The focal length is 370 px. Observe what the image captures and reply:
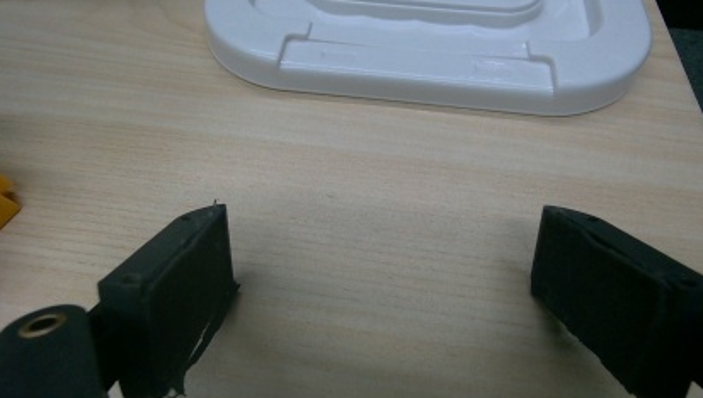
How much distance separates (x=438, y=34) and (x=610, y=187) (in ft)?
0.266

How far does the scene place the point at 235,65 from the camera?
13.3cm

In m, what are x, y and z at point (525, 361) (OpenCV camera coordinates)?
(0.043, 0.040, 0.091)

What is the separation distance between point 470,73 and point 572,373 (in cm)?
9.2

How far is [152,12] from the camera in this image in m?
0.157

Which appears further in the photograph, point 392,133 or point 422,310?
point 392,133

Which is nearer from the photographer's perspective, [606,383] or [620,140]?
[606,383]

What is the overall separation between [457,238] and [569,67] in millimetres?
71

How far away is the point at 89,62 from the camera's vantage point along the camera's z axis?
142 mm

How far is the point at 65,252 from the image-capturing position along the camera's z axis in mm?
104

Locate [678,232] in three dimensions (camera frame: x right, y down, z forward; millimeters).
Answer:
(95, 10, 107)

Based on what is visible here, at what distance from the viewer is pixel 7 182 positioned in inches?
4.19

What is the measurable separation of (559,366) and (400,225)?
0.052 metres

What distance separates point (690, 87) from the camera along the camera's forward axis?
0.135m

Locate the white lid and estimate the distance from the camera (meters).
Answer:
(431, 39), 0.141 meters

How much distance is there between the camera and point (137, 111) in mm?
130

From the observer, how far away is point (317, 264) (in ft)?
0.337

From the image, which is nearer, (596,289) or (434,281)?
(596,289)
